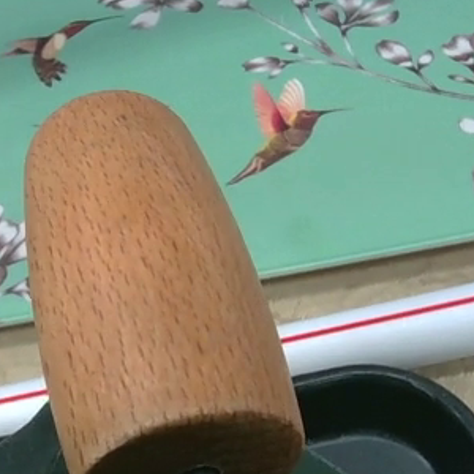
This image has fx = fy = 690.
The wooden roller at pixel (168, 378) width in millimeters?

About 30 millimeters, judging by the image.

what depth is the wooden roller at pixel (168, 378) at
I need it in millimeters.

It's 77 millimeters away.

